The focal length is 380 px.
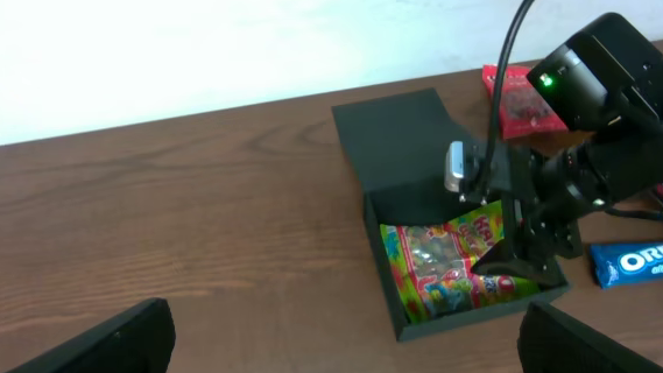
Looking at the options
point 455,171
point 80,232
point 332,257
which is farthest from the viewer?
point 80,232

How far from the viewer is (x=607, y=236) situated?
1.721ft

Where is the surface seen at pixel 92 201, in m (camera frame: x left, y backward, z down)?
(0.387, -0.621, 0.024)

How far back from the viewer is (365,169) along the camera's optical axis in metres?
0.555

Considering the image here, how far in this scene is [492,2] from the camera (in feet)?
2.148

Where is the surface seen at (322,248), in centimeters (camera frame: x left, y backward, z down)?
(1.3, -54.7, 9.0)

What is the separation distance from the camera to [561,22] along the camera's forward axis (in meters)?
0.703

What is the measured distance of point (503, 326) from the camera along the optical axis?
18.52 inches

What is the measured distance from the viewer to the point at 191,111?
73.5cm

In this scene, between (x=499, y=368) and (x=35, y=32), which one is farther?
(x=35, y=32)

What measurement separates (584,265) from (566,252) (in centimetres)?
23.7

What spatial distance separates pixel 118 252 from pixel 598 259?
2.198 feet

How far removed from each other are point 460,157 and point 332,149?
0.341 metres

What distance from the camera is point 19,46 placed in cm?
60.3

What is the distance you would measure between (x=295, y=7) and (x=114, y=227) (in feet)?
1.478

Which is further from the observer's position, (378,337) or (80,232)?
(80,232)

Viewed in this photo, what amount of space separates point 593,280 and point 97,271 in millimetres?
692

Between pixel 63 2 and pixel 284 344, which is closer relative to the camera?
pixel 284 344

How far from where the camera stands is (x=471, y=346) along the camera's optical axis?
1.514 ft

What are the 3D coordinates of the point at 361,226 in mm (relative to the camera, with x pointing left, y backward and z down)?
(-45, -562, 60)

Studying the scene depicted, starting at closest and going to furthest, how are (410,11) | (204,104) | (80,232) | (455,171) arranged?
(455,171) < (80,232) < (410,11) < (204,104)

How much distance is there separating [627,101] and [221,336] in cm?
48.7

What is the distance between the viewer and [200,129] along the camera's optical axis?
0.693m
